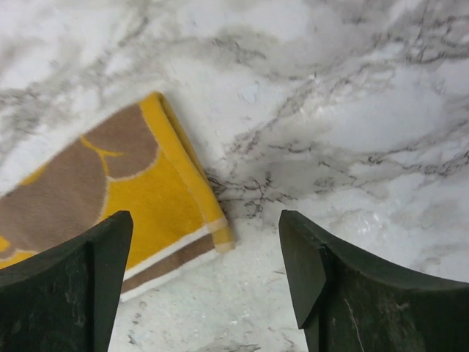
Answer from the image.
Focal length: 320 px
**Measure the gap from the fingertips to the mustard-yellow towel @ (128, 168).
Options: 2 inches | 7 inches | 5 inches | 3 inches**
5 inches

